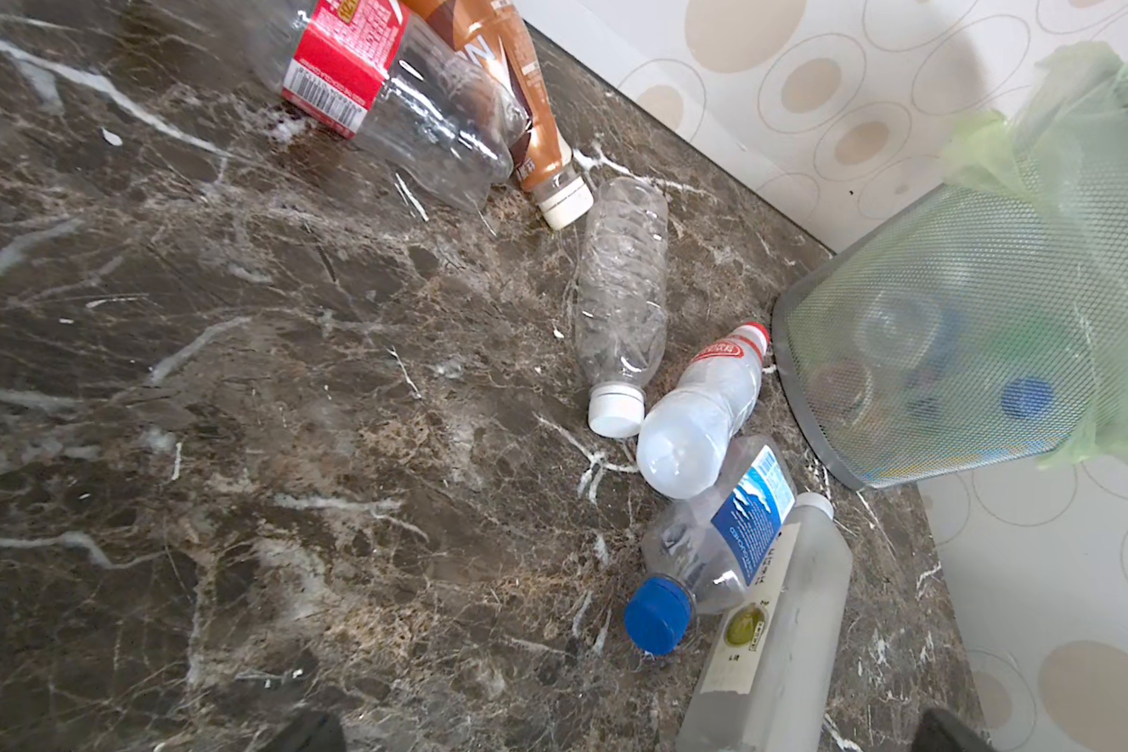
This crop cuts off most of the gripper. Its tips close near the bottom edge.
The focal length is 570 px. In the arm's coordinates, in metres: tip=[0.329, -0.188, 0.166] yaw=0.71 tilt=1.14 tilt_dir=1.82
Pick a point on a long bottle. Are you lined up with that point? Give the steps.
Long bottle: at (337, 47)
Spot straight below the gripper: (299, 750)
Offset right in the picture ≈ -0.060 m, after correcting for the viewing angle (in raw pixels, the point is right of the landing spot)
Offset up in the picture ≈ 0.239 m
Picture right, in the arm's axes = (cos(yaw), sin(yaw)) = (cos(0.71), sin(0.71)) = (0.758, 0.652)
Picture up, in the arm's axes = (-sin(yaw), cos(yaw)) = (-0.652, 0.758)
Move = offset right · picture right + offset up · picture up = -0.060 · (0.758, 0.652) + 0.239 · (-0.652, 0.758) = (-0.201, 0.142) m
Target = tip + move = (0.329, -0.188) + (-0.201, 0.142) = (0.128, -0.046) m
Length of the move = √((-0.201)² + 0.142²) = 0.246 m
Lined up (within 0.02 m)? 0.246 ≥ 0.02, so no
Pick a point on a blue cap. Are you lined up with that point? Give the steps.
Blue cap: at (660, 606)
Spot straight below the gripper: (299, 750)
Offset right in the picture ≈ 0.138 m
Offset up in the picture ≈ 0.056 m
Picture right, in the arm's axes = (cos(yaw), sin(yaw)) = (cos(0.71), sin(0.71)) = (0.758, 0.652)
Picture up, in the arm's axes = (-sin(yaw), cos(yaw)) = (-0.652, 0.758)
Move = offset right · picture right + offset up · picture up = 0.138 · (0.758, 0.652) + 0.056 · (-0.652, 0.758) = (0.068, 0.132) m
Target = tip + move = (0.329, -0.188) + (0.068, 0.132) = (0.397, -0.056) m
Length of the move = √(0.068² + 0.132²) = 0.148 m
Lined up (within 0.02 m)? 0.148 ≥ 0.02, so no
